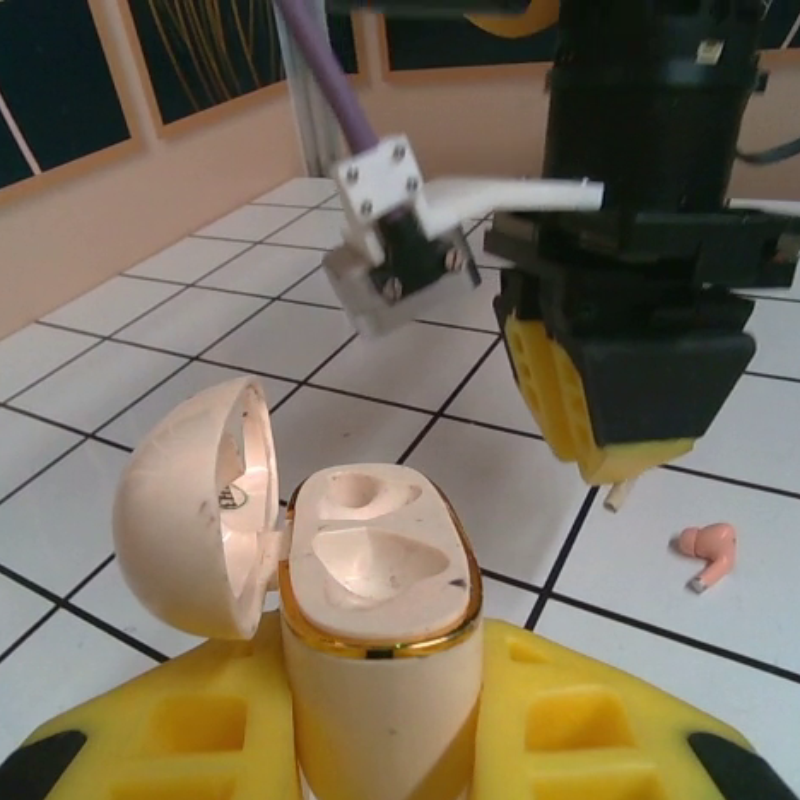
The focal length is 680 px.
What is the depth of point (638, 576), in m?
0.29
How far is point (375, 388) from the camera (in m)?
0.43
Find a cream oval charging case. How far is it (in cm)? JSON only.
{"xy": [373, 559], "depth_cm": 8.1}
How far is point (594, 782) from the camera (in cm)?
5.7
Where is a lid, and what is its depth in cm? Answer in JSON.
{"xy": [199, 494], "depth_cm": 6.6}
